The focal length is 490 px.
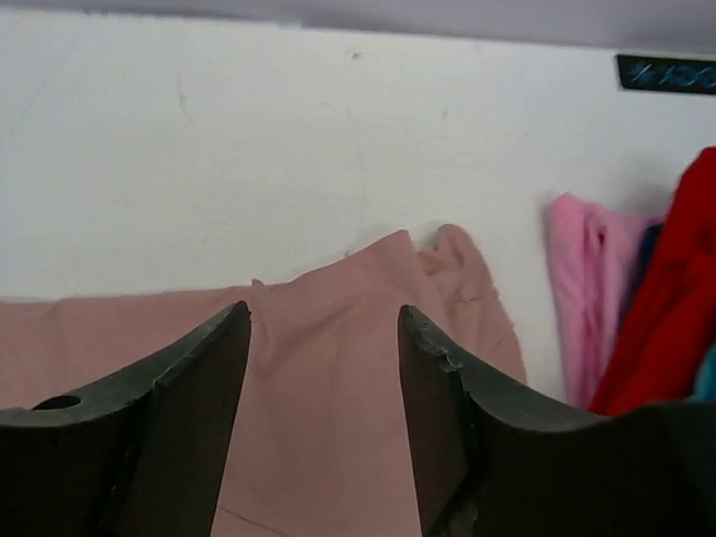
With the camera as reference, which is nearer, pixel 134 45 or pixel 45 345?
pixel 45 345

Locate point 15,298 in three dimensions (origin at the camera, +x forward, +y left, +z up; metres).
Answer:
(0.307, 0.220, -0.020)

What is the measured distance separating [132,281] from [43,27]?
0.214 metres

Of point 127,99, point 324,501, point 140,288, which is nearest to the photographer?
point 324,501

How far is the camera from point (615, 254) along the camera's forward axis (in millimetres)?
312

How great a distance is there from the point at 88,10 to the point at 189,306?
247mm

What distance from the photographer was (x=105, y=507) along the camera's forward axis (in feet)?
0.199

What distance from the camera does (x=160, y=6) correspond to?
1.181 ft

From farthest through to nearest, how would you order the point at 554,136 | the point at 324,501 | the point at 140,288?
the point at 554,136 → the point at 140,288 → the point at 324,501

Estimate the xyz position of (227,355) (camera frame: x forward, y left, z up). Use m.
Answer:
(0.119, 0.032, -0.021)

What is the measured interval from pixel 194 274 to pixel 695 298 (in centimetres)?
29.4

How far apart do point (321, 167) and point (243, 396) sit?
0.164 metres

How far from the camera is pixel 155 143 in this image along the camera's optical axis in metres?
0.342

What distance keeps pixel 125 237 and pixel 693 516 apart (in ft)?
1.125

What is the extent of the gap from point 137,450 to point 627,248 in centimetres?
32.3

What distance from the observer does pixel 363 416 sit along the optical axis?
297 mm

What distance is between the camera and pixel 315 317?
30.9 cm

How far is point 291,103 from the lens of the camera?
1.178 ft

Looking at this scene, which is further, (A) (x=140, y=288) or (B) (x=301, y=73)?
(B) (x=301, y=73)

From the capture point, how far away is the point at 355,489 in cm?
28.6

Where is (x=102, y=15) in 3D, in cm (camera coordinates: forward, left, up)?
(36.4, 19.5, 19.3)

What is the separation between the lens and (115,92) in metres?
0.349

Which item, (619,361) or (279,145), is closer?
(619,361)
